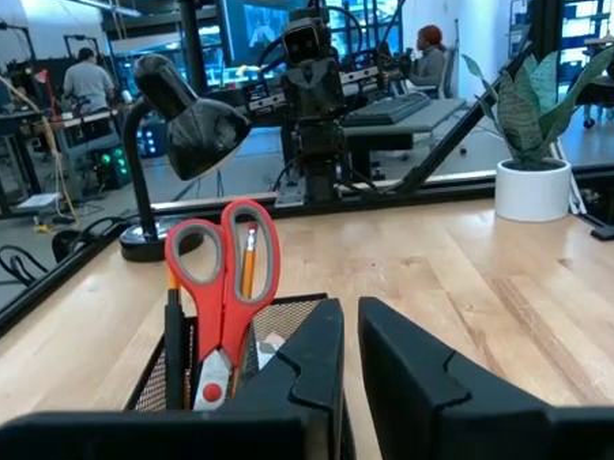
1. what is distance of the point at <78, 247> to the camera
Roughly 70.0 centimetres.
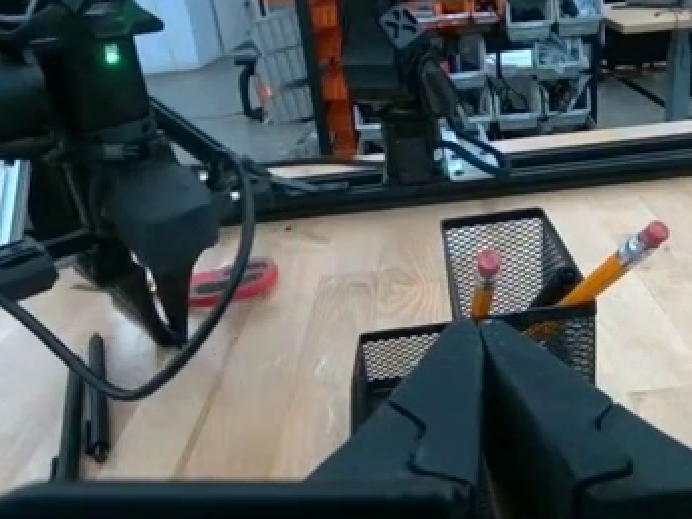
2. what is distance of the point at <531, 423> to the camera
Roughly 7.0 centimetres.
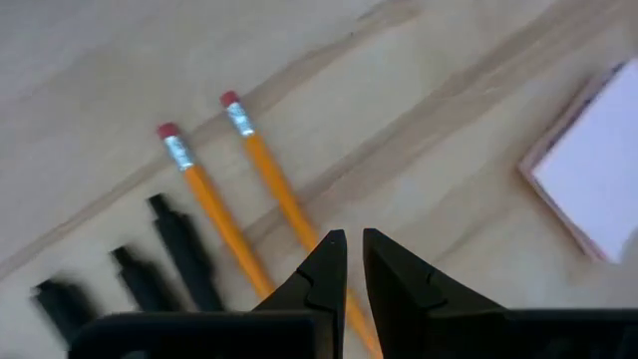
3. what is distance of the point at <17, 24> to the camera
Roughly 11.8 centimetres.
